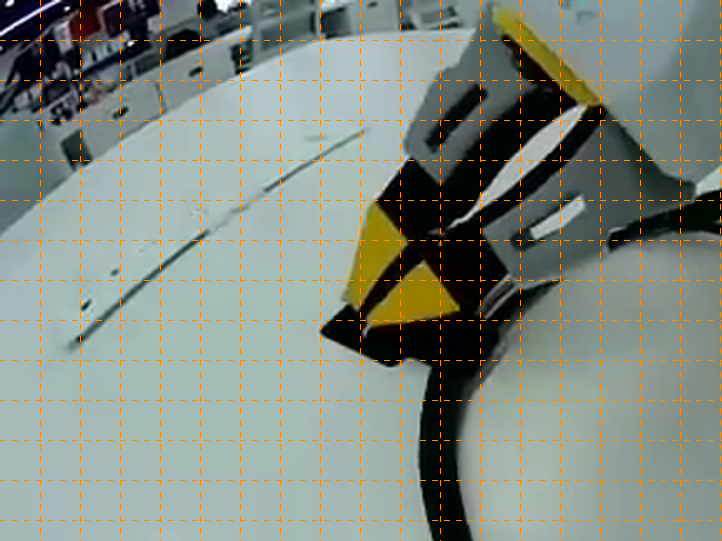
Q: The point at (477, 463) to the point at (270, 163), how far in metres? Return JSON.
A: {"estimate_m": 0.344}
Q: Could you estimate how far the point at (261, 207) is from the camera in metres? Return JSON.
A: {"estimate_m": 0.359}
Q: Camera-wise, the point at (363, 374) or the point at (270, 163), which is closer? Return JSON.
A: {"estimate": "point at (363, 374)"}
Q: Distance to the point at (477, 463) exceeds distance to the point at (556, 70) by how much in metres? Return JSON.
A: {"estimate_m": 0.068}
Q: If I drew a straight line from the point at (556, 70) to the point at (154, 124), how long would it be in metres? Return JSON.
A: {"estimate_m": 0.911}
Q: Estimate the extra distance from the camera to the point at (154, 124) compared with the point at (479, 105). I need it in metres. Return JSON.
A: {"estimate_m": 0.693}
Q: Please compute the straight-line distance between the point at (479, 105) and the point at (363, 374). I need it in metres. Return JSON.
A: {"estimate_m": 0.112}
